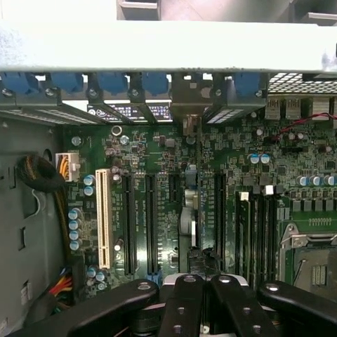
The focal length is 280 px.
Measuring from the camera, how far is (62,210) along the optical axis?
9.72 inches

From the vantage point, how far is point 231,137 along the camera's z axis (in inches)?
9.62

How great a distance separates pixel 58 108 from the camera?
0.148 m

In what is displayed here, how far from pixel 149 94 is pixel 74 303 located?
0.192 meters

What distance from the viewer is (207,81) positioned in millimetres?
131

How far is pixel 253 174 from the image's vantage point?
245mm

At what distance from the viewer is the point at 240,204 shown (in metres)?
0.246

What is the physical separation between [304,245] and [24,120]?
0.252m

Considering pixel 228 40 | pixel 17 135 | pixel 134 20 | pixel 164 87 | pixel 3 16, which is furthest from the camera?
pixel 3 16

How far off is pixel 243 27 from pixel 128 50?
1.58 inches

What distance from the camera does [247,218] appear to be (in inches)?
9.56

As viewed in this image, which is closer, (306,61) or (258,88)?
(306,61)

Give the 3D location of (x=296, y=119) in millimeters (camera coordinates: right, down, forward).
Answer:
(109, -42, 228)

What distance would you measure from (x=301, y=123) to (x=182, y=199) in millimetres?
127

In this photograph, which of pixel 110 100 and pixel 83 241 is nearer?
pixel 110 100

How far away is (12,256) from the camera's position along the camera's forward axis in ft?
0.602

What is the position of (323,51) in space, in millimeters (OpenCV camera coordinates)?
(55, -42, 93)
